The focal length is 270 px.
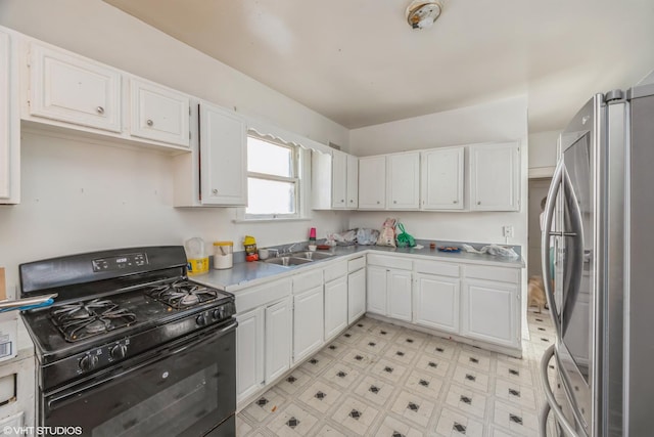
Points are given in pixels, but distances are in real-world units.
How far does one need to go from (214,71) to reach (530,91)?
10.5 ft

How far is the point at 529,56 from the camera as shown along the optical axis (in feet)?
7.21

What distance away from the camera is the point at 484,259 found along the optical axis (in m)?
2.73

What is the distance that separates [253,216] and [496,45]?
2.50m

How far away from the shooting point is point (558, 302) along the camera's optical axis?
1.11 m

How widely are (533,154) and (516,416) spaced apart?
13.5 feet

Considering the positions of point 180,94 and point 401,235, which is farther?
point 401,235

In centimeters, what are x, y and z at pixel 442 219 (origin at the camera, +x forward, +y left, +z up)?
(344, -150, -1)

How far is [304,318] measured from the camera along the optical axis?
7.62 ft

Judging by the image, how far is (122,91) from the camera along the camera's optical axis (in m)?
1.49

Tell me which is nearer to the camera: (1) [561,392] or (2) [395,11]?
(1) [561,392]

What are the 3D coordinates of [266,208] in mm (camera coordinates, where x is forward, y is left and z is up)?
(2877, 656, 110)

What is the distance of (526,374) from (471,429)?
0.98m

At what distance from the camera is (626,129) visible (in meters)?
0.72

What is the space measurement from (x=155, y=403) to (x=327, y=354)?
5.47 feet

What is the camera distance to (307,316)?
236 cm

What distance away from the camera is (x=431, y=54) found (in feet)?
7.18

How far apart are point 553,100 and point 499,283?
7.44ft

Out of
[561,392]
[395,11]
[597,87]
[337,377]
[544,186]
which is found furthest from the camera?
[544,186]

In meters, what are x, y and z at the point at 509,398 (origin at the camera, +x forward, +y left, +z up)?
(2.00, -1.37, -1.35)

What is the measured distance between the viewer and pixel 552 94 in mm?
2924

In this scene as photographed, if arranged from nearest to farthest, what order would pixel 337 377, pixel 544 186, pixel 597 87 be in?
pixel 337 377, pixel 597 87, pixel 544 186

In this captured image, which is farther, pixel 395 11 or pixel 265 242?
pixel 265 242
